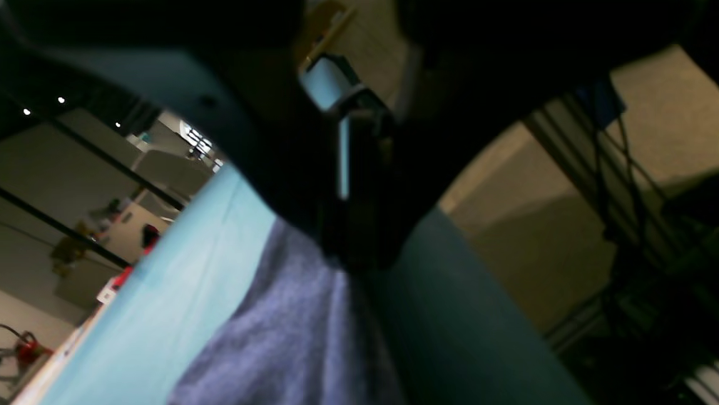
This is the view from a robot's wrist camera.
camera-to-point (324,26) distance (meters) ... 1.46
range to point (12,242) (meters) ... 3.11
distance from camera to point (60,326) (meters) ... 3.00
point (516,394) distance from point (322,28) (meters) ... 1.55
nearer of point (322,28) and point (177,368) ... point (177,368)
